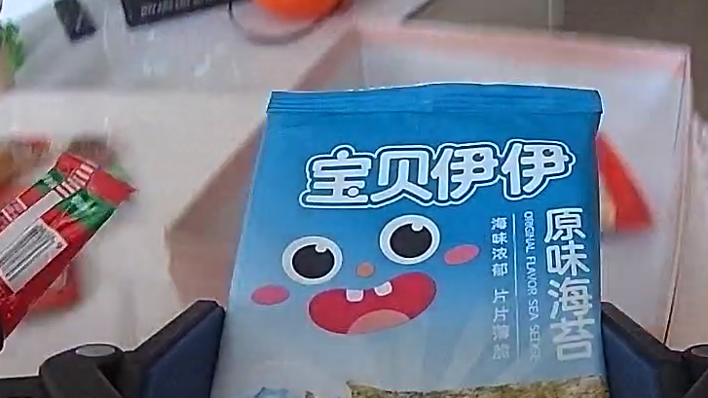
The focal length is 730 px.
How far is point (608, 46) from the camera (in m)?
0.373
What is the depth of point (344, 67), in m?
0.415
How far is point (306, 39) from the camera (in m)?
0.823
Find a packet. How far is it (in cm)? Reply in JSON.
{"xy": [409, 358], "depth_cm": 11.9}
